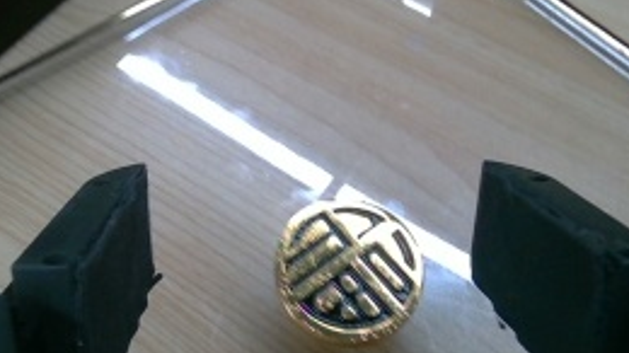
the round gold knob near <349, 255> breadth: 0.034 metres
